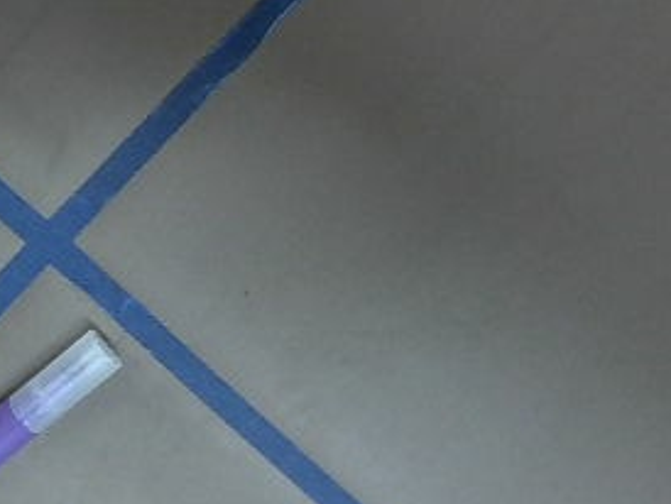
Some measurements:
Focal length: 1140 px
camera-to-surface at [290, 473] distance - 38.6 cm
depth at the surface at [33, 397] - 35.3 cm
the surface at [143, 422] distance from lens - 37.2 cm
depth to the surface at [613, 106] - 38.2 cm
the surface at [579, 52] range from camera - 37.6 cm
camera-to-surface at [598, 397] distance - 40.2 cm
